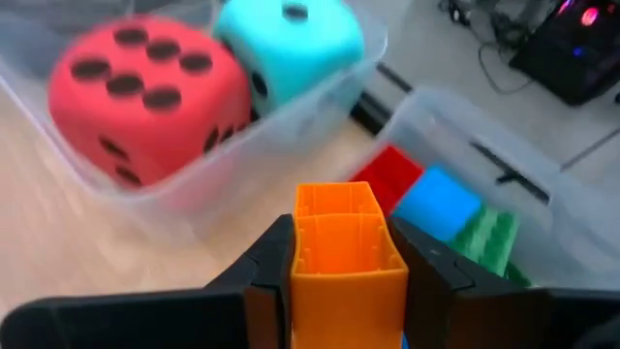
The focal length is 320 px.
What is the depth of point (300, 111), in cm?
18.0
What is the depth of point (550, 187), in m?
0.170
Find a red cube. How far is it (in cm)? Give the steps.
Pixel: (149, 87)
Edges: (68, 140), (223, 47)
Span in pixels = √((223 - 68)² + (140 - 47)²) = 181 px
Real span ≈ 8.8 cm
Depth = focal length × real span / span in pixels = 320 × 8.8 / 181 = 15.6 cm
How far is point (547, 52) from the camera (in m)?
1.617
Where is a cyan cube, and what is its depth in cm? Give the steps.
Pixel: (440, 205)
Edges: (411, 187), (463, 226)
Span in pixels = √((463 - 411)² + (226 - 187)²) = 65 px
Real span ≈ 3.2 cm
Depth = focal length × real span / span in pixels = 320 × 3.2 / 65 = 15.8 cm
